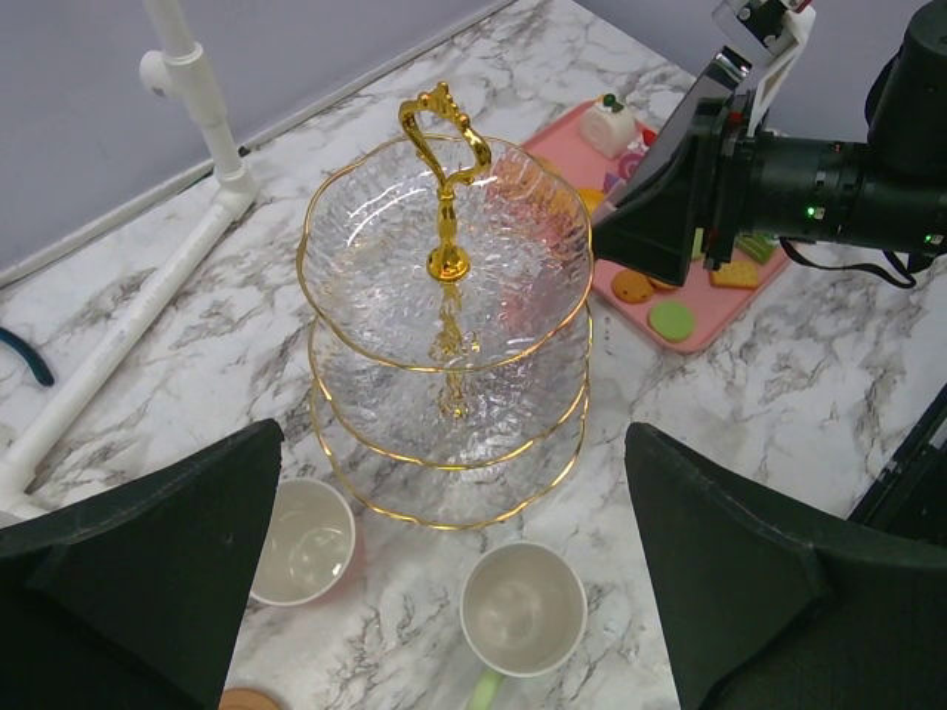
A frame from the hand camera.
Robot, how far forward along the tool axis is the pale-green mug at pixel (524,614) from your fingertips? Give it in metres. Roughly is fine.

0.06 m.

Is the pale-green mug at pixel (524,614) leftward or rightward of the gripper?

Right.

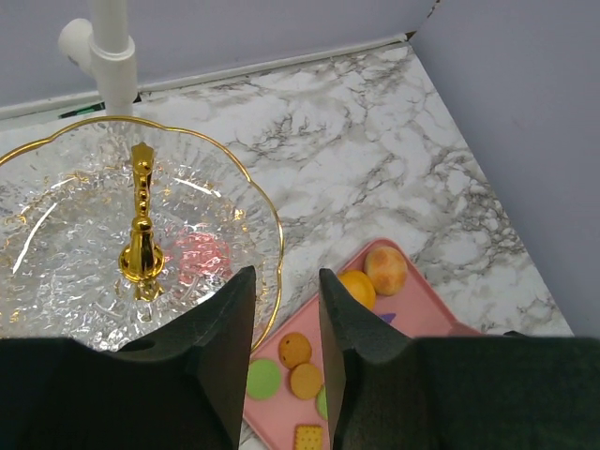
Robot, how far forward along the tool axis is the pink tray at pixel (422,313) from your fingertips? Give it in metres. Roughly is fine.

0.17 m.

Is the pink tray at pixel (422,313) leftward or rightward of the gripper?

Right.

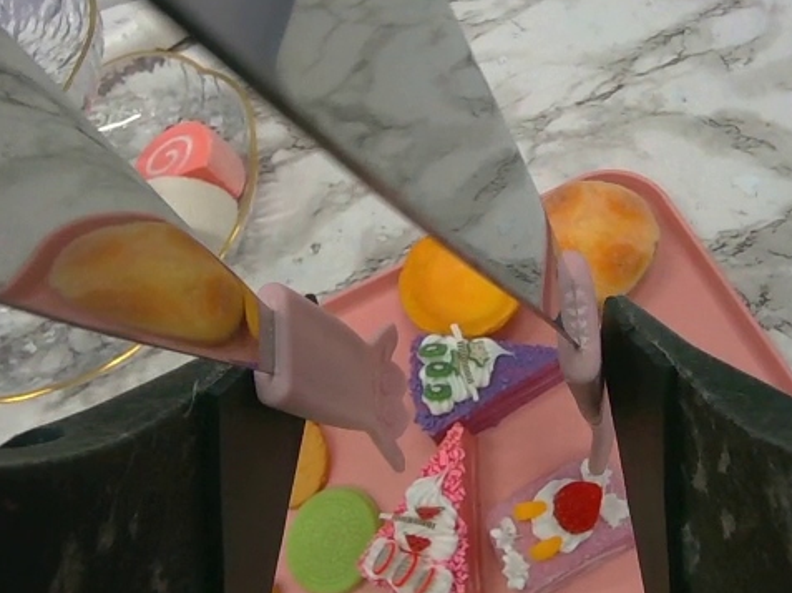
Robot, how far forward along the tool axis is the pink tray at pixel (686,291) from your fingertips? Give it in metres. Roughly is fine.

0.10 m.

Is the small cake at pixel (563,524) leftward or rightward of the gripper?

Right.

